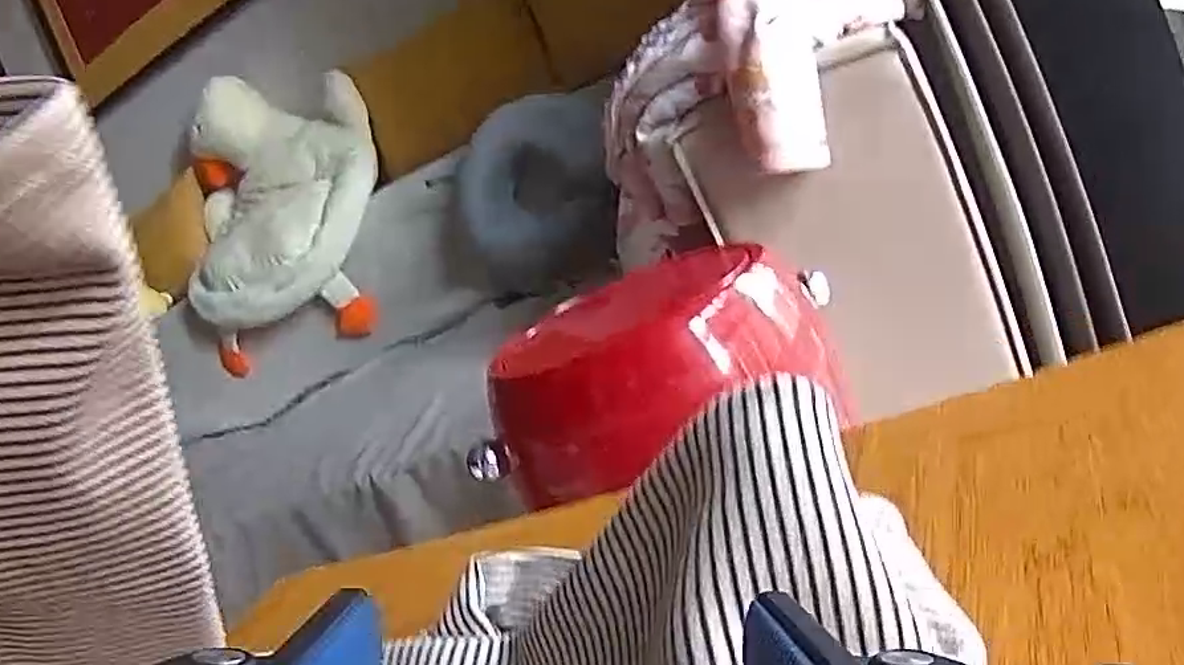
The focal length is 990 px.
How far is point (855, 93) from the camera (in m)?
0.827
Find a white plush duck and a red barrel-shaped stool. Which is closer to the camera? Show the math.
White plush duck: pixel (288, 183), depth ≈ 186.7 cm
Red barrel-shaped stool: pixel (590, 392), depth ≈ 66.1 cm
Depths: 66.1 < 186.7
Closer to the camera: red barrel-shaped stool
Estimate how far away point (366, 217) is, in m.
1.750
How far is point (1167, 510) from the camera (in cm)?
24.9
